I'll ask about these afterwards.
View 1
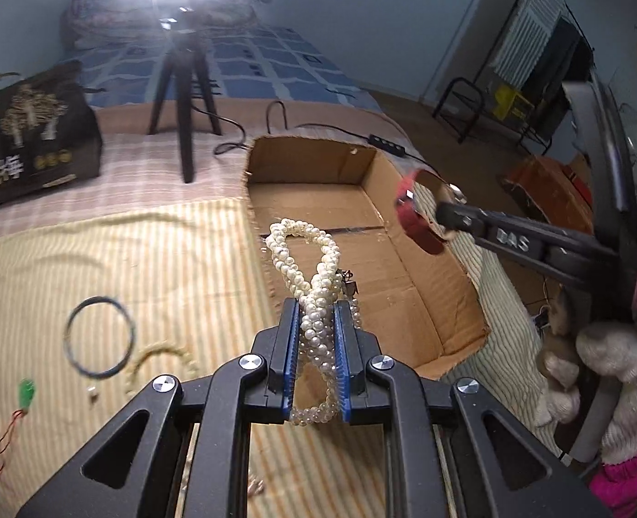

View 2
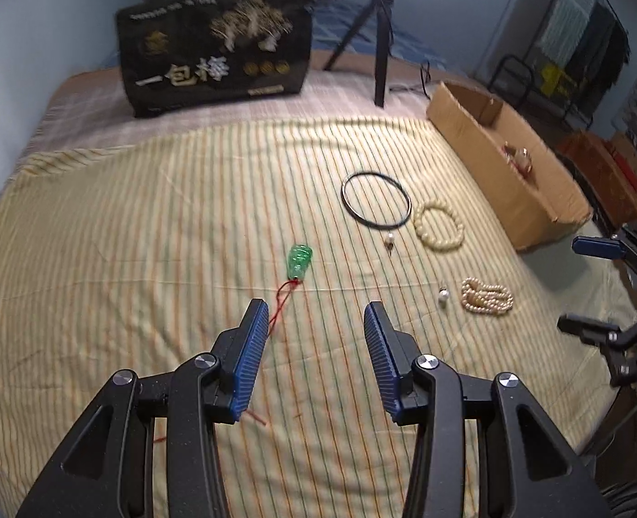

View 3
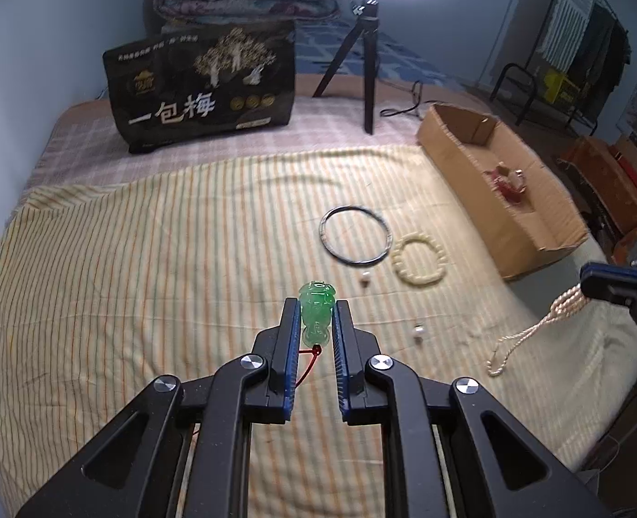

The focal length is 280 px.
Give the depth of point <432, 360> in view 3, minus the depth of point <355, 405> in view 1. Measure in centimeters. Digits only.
14.7

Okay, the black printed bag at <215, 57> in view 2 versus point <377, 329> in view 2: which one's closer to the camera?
point <377, 329> in view 2

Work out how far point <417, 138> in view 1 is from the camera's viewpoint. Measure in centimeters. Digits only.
138.9

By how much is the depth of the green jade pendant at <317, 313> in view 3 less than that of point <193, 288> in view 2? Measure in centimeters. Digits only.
6.3

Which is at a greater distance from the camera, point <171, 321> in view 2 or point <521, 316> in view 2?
point <521, 316> in view 2

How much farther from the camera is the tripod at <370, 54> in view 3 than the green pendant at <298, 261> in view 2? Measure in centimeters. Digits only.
10.5

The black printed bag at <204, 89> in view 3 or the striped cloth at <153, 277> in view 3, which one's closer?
striped cloth

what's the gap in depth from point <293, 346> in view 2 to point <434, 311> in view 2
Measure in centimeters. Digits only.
3.1

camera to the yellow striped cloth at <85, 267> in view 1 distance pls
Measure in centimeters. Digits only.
19.7

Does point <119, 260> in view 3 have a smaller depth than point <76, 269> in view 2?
No.

